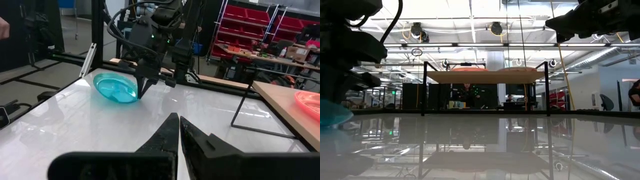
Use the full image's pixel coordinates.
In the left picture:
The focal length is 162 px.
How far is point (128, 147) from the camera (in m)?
0.337
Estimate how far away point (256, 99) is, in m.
0.661
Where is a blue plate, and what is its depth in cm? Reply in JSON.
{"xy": [116, 88], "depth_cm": 50.1}
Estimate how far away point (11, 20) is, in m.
2.111
